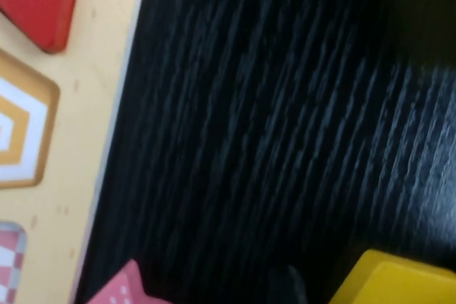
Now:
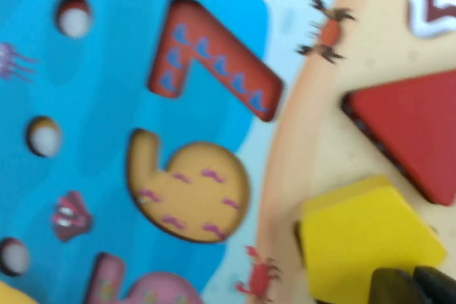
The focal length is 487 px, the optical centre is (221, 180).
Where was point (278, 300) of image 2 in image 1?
out of view
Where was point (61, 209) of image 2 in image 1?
out of view
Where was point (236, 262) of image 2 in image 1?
out of view
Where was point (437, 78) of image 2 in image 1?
out of view
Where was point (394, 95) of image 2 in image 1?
out of view
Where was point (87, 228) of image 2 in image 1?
out of view
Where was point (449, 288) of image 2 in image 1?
on the gripper
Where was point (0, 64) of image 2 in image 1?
out of view
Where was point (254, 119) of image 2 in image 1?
out of view
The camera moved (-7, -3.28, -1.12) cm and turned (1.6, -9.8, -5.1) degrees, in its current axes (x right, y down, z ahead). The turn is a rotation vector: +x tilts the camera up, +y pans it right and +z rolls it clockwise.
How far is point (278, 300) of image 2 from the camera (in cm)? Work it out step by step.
In image 1: out of view, so can't triangulate
Estimated depth: about 13.5 cm
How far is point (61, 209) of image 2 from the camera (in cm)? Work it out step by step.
In image 1: out of view, so can't triangulate
Estimated depth: about 14.5 cm
